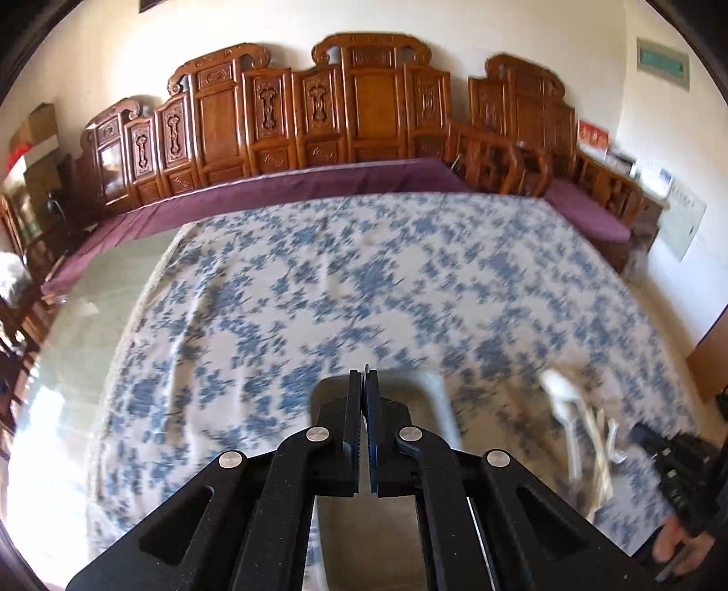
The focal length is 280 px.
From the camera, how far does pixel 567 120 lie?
97.0 cm

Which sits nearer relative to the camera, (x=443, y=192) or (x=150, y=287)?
(x=150, y=287)

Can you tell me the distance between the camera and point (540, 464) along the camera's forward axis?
0.222m

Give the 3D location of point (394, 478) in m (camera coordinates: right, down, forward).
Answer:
(0.008, 0.046, 0.066)

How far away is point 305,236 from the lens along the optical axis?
1.653ft

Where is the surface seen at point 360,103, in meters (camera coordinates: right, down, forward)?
(-0.013, -0.885, 0.968)

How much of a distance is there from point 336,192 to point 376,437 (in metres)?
0.940

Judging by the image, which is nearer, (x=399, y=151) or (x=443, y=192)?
(x=443, y=192)

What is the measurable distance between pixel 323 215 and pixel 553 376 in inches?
19.90

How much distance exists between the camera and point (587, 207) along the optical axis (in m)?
0.881

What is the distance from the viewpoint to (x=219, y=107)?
0.883 metres

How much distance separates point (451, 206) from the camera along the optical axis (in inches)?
23.06

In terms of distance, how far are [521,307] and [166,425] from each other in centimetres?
51.4

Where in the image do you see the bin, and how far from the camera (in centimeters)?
[437, 400], 25.6 centimeters

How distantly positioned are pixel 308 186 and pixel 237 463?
1029 millimetres

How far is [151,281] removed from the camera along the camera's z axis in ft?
1.419

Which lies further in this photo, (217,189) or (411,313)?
(217,189)

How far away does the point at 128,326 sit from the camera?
14.14 inches
